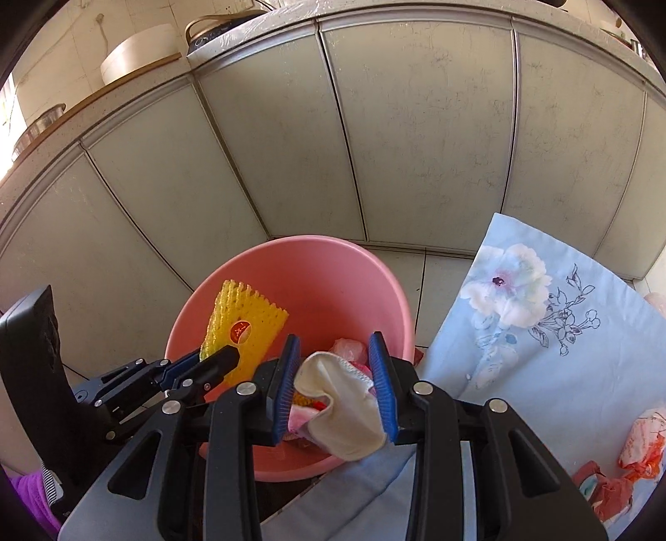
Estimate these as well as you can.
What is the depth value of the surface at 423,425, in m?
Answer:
0.06 m
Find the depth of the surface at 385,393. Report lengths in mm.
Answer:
83 mm
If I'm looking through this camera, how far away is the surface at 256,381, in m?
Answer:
0.08 m
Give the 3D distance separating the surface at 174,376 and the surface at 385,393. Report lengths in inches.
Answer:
6 in
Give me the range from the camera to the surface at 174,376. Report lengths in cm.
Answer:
14 cm
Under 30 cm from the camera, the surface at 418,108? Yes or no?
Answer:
No
